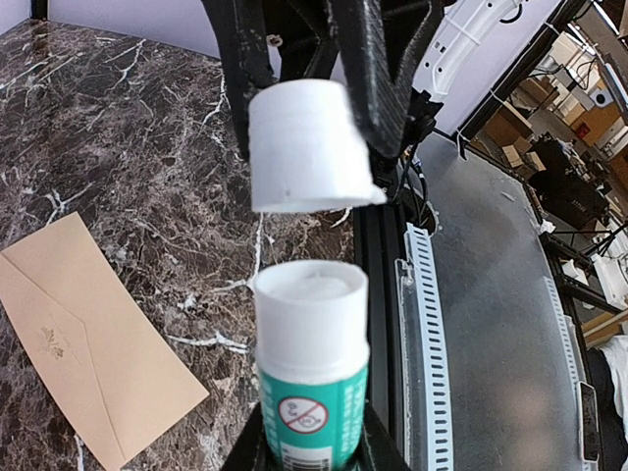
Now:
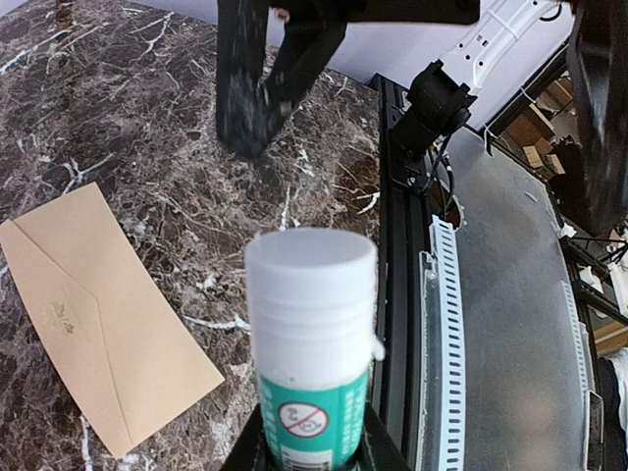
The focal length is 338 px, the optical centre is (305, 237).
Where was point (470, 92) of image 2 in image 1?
[432, 99]
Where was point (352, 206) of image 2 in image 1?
[326, 220]
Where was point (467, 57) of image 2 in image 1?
[426, 64]
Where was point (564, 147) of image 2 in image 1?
[543, 144]
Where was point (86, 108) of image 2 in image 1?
[65, 139]
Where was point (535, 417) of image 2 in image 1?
[524, 412]
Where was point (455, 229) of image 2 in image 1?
[431, 234]
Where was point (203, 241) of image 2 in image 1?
[182, 263]
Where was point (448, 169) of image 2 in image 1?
[421, 176]
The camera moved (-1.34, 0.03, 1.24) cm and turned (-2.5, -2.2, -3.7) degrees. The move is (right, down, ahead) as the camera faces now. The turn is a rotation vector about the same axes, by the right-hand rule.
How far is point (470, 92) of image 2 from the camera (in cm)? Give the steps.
Match in image 1: (432, 99)
Lens distortion: too large to triangulate
Estimated depth ≈ 37.0 cm
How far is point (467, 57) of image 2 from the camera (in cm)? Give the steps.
Match in image 1: (426, 64)
Lens distortion: too large to triangulate
Estimated depth ≈ 35.6 cm
